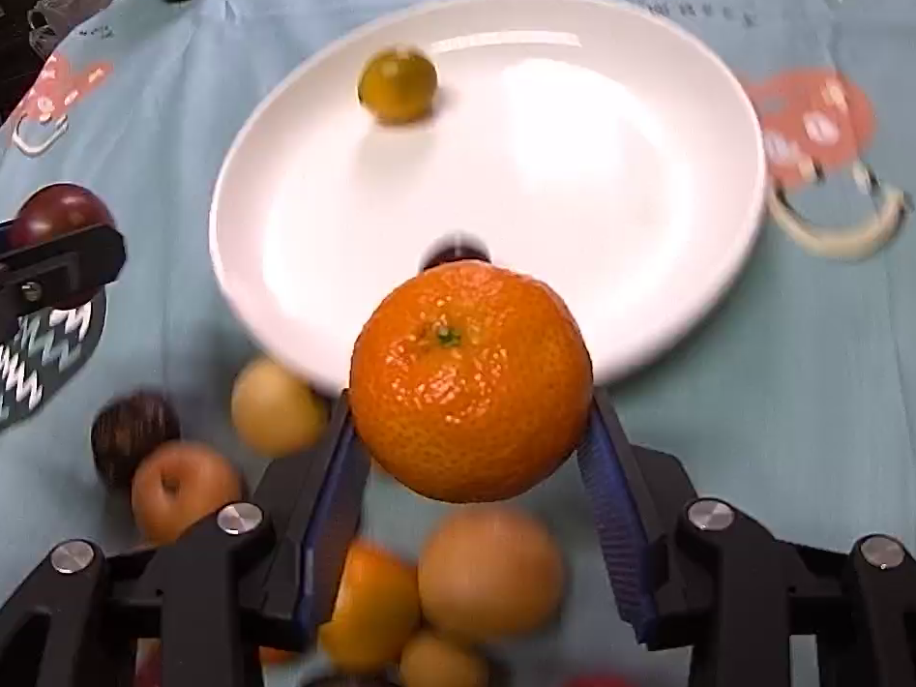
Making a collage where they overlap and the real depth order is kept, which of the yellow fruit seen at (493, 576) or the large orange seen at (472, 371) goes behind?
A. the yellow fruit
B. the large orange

A

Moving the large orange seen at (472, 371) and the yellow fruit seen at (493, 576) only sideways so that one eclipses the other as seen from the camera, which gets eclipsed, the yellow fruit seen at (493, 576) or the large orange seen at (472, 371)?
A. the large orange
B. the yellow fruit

B

